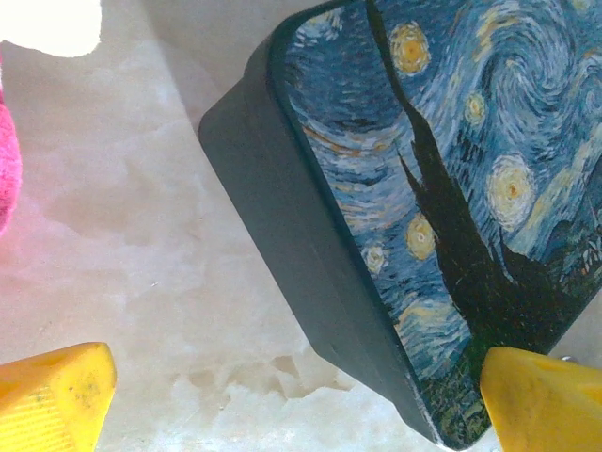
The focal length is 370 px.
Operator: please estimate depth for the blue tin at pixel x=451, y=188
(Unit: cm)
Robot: It's about 10.1 centimetres away.
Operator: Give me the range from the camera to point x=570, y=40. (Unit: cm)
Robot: It's 12.3 centimetres away.
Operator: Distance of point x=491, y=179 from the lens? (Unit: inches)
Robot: The depth is 4.3 inches.
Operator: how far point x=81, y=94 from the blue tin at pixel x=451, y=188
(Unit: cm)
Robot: approx 12.3 centimetres
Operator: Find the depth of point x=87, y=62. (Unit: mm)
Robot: I'd estimate 125 millimetres.
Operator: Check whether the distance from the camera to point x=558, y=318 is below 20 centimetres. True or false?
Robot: true
